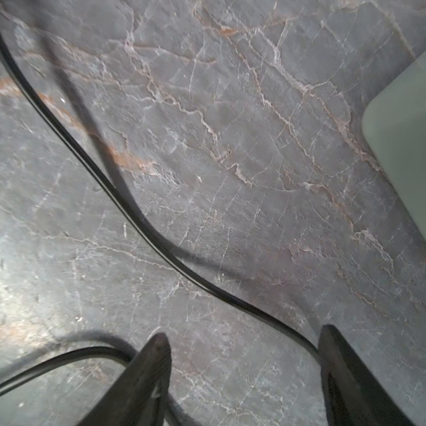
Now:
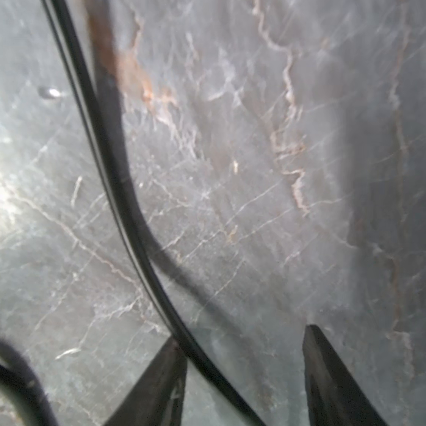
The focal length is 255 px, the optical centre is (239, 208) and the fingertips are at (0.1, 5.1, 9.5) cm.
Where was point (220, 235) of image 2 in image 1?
[209, 219]
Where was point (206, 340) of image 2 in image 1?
[232, 289]
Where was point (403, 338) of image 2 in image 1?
[365, 234]
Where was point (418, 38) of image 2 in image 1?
[261, 68]
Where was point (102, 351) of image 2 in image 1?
[173, 322]
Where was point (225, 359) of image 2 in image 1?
[250, 299]
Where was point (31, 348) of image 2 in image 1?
[133, 336]
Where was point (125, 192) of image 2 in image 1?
[142, 221]
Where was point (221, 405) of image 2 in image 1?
[265, 334]
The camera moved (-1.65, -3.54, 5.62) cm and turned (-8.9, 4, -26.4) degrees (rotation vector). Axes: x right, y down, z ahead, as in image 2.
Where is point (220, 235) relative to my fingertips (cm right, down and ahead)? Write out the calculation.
Match in image 1: (209, 219)
Lens distortion: small
Without the rotation = (209, 219) rotated by (8.9, -4, 26.4) degrees = (198, 162)
Parallax in y = 162 - 235 = -73 px
Pixels from centre = 162 - 208 = -46 px
Depth = (focal length * move down - pixels from centre * move ahead) / parallax = (255 * (-3.54) - (-46) * 5.62) / (-73) = (-902.7 - (-258.52)) / (-73) = -644.18 / (-73) = 8.8 cm
Right of the camera = (x - centre x) * depth / focal length = (220 - 239) * 8.8 / 255 = -0.7 cm
Down from the camera = (y - centre y) * depth / focal length = (235 - 208) * 8.8 / 255 = 0.9 cm
Offset = (right, down, depth) - fingertips = (-0.7, 0.9, 8.8) - (0.1, 5.1, 9.5) = (-0.8, -4.2, -0.7) cm
Between the fingers? no
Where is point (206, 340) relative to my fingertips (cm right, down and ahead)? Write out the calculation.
Match in image 1: (232, 289)
Lens distortion: small
Without the rotation = (232, 289) rotated by (8.9, -4, 26.4) degrees = (190, 234)
Parallax in y = 234 - 340 = -106 px
Pixels from centre = 234 - 208 = 26 px
Depth = (focal length * move down - pixels from centre * move ahead) / parallax = (255 * (-3.54) - 26 * 5.62) / (-106) = (-902.7 - 146.12) / (-106) = -1048.82 / (-106) = 9.9 cm
Right of the camera ~ -1.3 cm
Down from the camera ~ 4.8 cm
Offset = (right, down, depth) - fingertips = (-1.3, 4.8, 9.9) - (0.1, 5.1, 9.5) = (-1.4, -0.3, 0.4) cm
Between the fingers? yes
